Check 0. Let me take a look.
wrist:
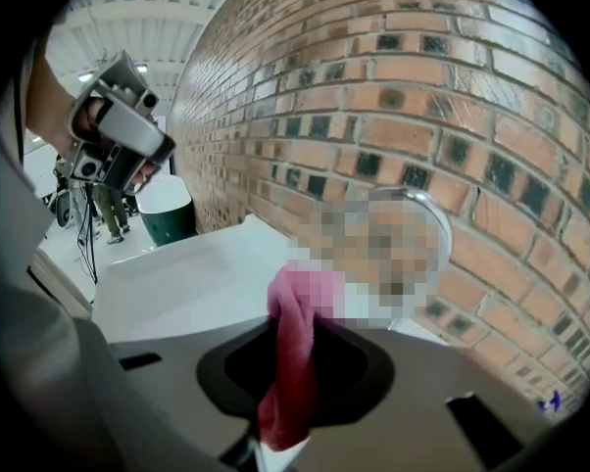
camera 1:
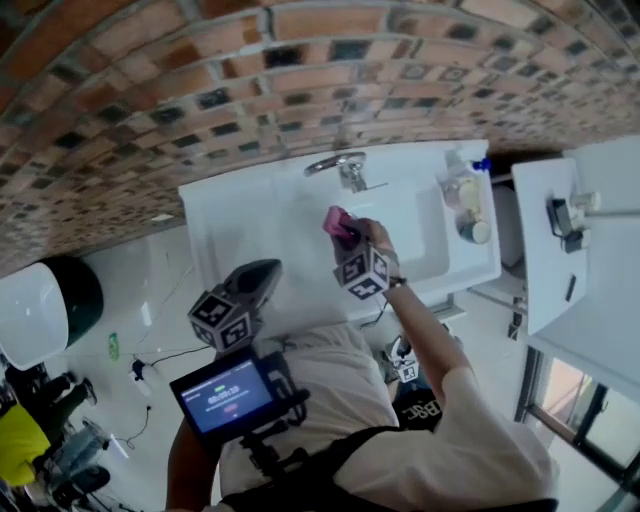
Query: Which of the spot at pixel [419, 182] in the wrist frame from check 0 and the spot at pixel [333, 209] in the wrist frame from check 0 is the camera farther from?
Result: The spot at pixel [333, 209] in the wrist frame from check 0 sits farther back.
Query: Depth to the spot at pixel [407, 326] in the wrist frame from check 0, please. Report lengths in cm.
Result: It's about 21.7 cm away.
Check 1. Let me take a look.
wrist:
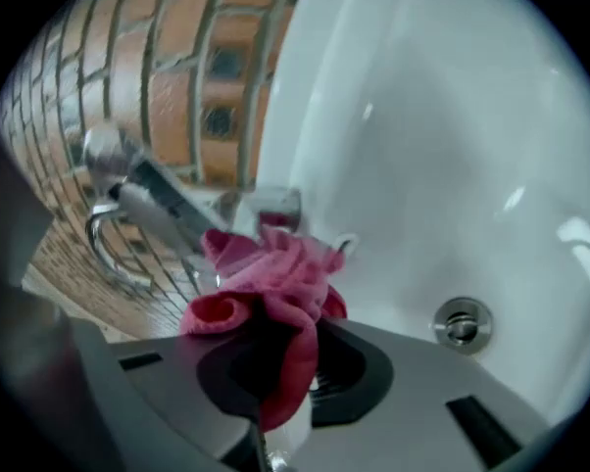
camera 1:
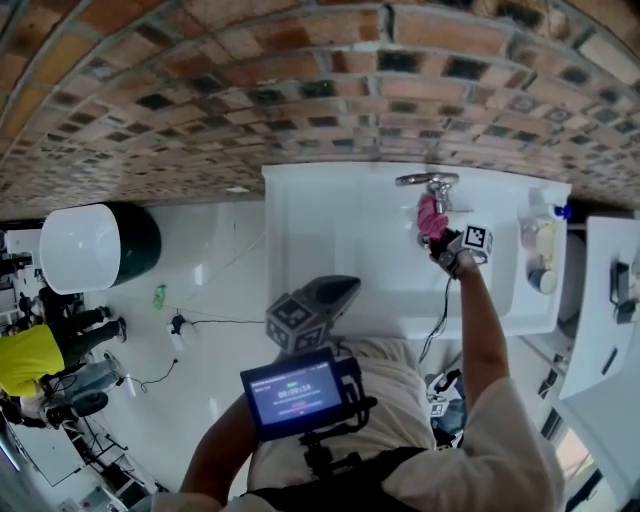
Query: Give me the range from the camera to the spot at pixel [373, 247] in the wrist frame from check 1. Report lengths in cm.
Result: Maybe 15.0 cm.
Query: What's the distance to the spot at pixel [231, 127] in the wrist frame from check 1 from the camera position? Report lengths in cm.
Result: 13.1 cm from the camera.
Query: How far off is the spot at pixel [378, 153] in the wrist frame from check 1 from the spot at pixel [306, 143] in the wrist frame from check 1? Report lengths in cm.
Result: ~8.3 cm
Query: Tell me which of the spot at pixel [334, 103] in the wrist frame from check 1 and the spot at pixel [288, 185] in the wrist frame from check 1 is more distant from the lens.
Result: Looks like the spot at pixel [288, 185] in the wrist frame from check 1.
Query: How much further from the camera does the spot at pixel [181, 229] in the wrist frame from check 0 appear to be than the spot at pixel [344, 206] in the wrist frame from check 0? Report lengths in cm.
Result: Estimated 112.2 cm.
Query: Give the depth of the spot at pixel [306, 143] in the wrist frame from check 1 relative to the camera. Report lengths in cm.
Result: Its depth is about 14.6 cm.
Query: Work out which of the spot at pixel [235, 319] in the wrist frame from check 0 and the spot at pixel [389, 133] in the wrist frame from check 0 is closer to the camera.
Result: The spot at pixel [389, 133] in the wrist frame from check 0 is closest.
